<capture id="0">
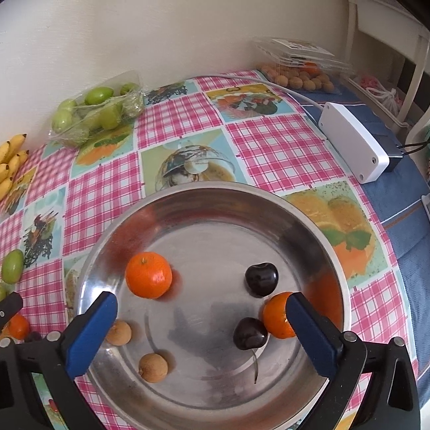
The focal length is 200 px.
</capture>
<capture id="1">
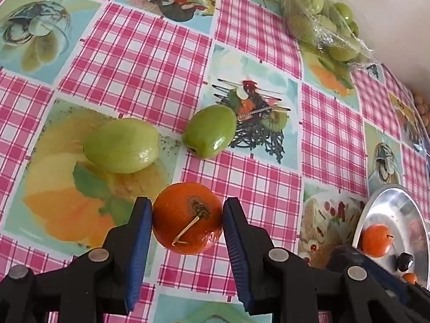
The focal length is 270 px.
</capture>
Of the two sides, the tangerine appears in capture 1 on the right.
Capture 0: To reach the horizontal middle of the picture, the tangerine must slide right.
